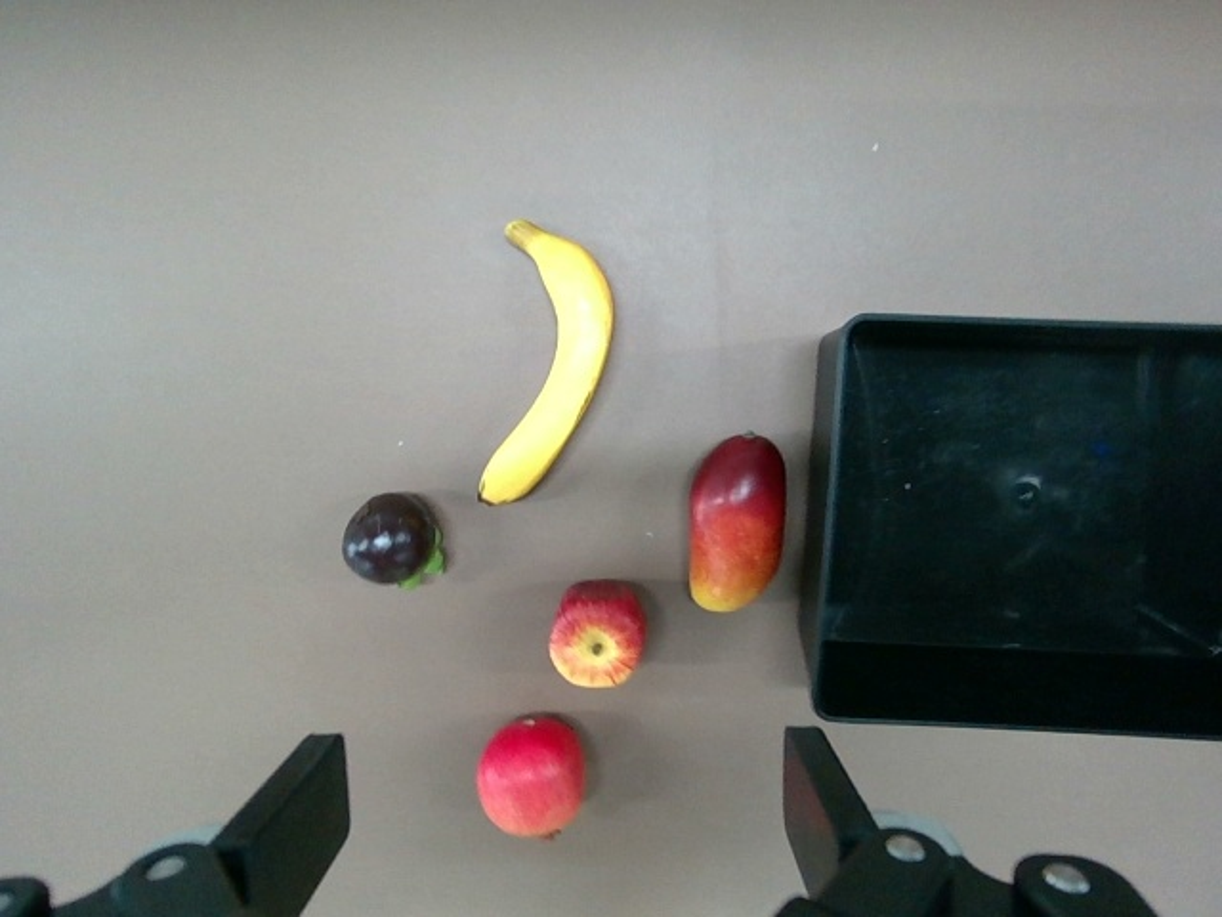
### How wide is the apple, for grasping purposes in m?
About 0.063 metres.

